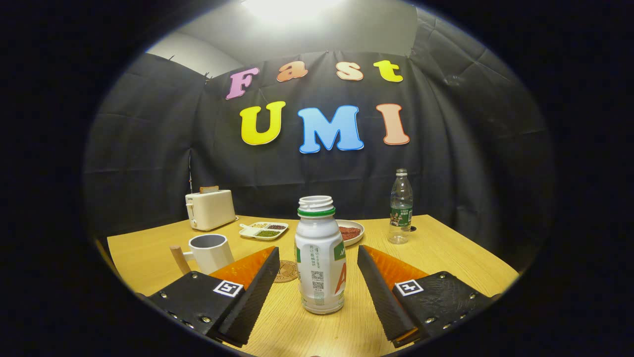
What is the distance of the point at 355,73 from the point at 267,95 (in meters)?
0.592

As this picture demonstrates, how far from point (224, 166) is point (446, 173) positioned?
1321 mm

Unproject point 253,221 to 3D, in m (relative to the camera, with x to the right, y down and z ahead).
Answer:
(-0.308, 0.193, 0.678)

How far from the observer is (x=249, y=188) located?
0.922m

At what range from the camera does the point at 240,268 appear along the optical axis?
0.093 meters

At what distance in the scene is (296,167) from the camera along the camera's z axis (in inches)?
33.89

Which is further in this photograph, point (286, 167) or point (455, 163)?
point (286, 167)

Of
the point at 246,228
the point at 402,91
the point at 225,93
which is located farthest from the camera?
the point at 225,93

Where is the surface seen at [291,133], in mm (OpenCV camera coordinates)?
(-168, -330, 856)

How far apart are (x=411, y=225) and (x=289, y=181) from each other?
64.8 cm

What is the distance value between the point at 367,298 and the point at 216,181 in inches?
45.05

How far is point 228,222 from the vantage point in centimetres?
65.7

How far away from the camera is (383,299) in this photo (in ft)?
0.217

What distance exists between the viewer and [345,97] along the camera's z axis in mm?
794

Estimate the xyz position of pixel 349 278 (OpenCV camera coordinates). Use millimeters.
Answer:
(53, 198, 251)

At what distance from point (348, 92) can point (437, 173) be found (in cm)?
70.8

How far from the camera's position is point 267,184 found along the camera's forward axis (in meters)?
0.898

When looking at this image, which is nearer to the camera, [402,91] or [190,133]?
[402,91]

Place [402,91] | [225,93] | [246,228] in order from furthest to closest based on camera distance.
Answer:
[225,93], [402,91], [246,228]

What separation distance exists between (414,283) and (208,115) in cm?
150.9

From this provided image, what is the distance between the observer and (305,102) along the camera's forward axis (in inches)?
32.76

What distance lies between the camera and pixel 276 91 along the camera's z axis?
34.01 inches

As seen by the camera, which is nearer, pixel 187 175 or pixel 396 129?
pixel 396 129
